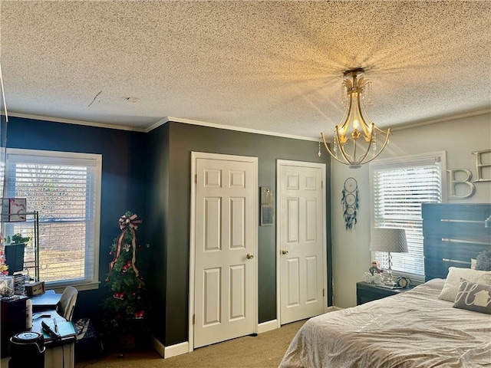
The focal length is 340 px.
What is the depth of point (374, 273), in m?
3.963
